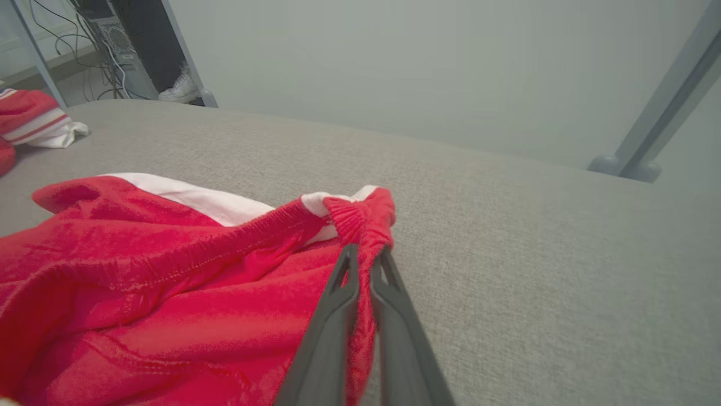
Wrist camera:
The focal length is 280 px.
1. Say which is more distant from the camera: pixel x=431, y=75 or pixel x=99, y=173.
pixel x=431, y=75
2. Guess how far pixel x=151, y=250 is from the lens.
about 14.3 cm
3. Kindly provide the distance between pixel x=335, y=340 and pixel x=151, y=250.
about 13.1 cm
